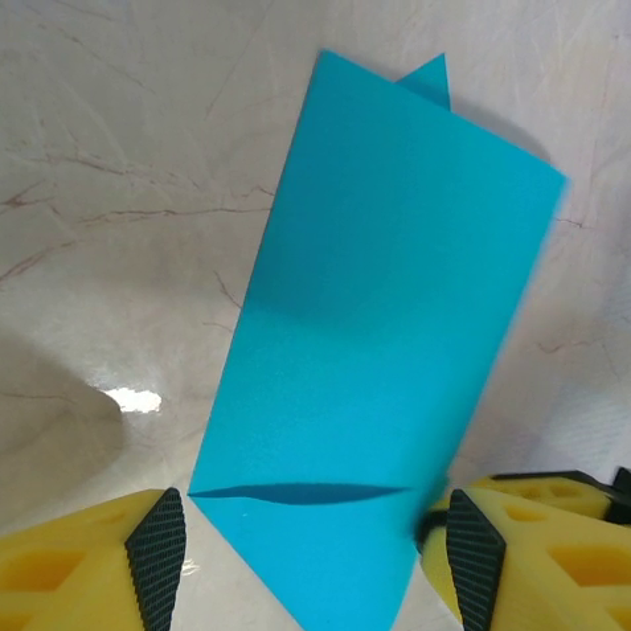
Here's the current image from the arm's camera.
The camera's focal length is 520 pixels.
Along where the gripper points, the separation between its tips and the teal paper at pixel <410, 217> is 5.1 cm.
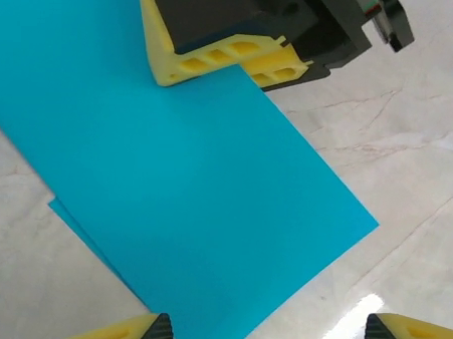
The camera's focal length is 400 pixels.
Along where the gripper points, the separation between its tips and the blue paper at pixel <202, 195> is 8.1 cm.
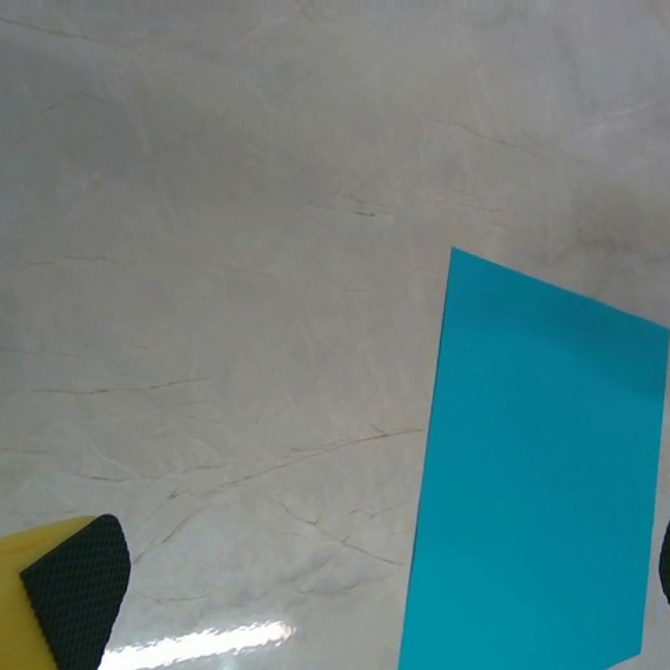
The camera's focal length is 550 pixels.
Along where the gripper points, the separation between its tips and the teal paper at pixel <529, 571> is 11.4 cm.
